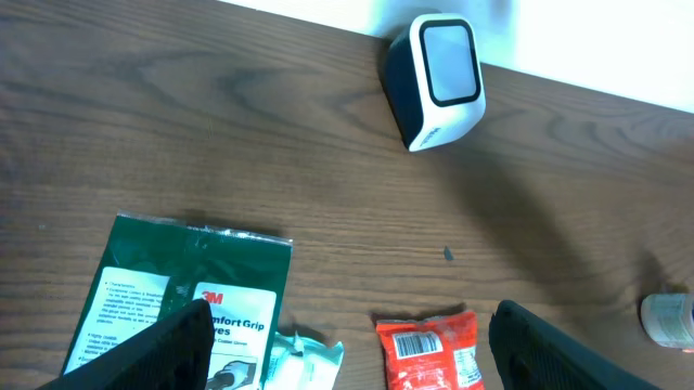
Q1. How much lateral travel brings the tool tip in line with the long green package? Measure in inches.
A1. 5.3 left

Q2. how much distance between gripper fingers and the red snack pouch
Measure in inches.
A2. 9.9

